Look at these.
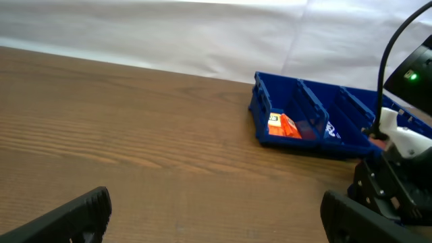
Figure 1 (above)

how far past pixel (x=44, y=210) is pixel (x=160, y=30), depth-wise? Approximately 30.1 cm.
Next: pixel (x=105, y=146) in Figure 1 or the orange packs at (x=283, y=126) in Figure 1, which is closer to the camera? Pixel (x=105, y=146) in Figure 1.
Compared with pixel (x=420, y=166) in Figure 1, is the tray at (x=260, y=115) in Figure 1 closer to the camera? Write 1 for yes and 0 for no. 0
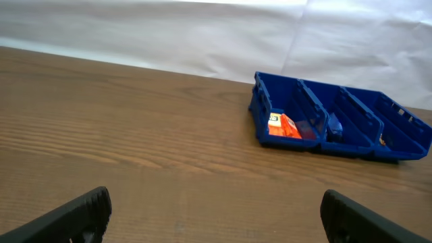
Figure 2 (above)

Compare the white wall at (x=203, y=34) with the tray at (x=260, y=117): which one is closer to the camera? The tray.
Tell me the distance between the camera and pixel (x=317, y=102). Approximately 38.9 cm.
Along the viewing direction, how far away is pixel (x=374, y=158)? Approximately 41.3 cm.
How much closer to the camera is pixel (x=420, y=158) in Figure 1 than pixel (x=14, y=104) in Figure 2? 14.2 cm.
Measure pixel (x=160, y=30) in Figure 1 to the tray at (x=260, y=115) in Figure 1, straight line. Approximately 33.2 cm.
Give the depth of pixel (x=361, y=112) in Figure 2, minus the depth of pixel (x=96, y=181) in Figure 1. 12.9 cm.
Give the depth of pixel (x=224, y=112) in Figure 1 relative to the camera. Approximately 46.9 cm.
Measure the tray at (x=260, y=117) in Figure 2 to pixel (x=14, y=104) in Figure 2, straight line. Approximately 43.2 cm.
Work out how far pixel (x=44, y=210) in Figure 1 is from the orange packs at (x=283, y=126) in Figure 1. Approximately 36.5 cm.
